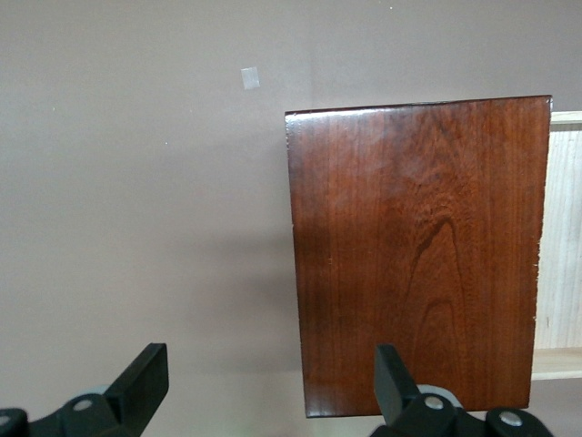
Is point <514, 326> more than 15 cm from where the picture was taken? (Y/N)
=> Y.
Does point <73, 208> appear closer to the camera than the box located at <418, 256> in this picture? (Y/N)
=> N.
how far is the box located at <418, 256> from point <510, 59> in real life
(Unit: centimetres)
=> 37
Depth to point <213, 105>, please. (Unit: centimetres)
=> 54
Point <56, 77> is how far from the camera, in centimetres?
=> 54
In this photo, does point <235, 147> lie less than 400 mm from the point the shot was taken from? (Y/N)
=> N.
